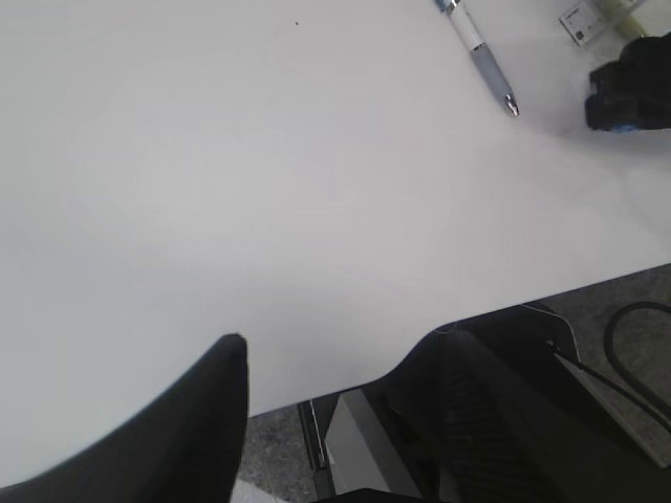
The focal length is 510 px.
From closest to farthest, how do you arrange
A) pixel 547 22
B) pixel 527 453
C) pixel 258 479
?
pixel 527 453 < pixel 547 22 < pixel 258 479

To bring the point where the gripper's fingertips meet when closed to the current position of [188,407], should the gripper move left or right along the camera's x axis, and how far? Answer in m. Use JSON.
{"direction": "left", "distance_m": 0.027}

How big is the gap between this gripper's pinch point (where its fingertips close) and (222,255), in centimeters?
23.7

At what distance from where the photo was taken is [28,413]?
0.33 metres

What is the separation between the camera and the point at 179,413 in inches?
3.30

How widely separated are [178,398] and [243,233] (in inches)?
10.27

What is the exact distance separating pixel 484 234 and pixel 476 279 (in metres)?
0.03

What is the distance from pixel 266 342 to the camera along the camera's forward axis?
0.34 metres

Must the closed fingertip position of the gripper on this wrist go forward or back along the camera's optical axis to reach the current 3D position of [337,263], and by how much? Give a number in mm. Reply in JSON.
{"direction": "forward", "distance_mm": 232}

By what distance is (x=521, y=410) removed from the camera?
0.277ft

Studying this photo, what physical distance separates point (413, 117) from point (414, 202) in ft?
0.20

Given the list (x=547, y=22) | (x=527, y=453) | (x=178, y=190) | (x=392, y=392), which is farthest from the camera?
(x=392, y=392)

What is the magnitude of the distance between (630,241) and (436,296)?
150mm

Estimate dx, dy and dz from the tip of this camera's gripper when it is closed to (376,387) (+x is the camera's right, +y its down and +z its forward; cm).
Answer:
(6.7, 22.8, 75.9)

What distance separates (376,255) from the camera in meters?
0.36

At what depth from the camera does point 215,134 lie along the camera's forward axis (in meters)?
0.35

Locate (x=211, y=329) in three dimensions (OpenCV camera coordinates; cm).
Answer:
(-8.2, 6.3, 34.1)

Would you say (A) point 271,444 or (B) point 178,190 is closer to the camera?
(B) point 178,190

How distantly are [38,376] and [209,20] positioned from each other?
10.05 inches

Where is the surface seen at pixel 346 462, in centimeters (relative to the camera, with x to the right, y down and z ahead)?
(1.6, 36.2, 82.4)

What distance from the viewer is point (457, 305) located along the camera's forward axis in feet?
1.19

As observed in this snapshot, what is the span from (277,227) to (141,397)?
14.0cm

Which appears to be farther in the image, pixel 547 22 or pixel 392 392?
pixel 392 392

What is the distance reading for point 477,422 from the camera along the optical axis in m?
0.10

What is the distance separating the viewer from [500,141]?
1.213 feet

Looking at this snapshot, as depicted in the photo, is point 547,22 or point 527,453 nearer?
point 527,453

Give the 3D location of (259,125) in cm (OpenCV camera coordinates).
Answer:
(-5.2, -7.4, 35.0)
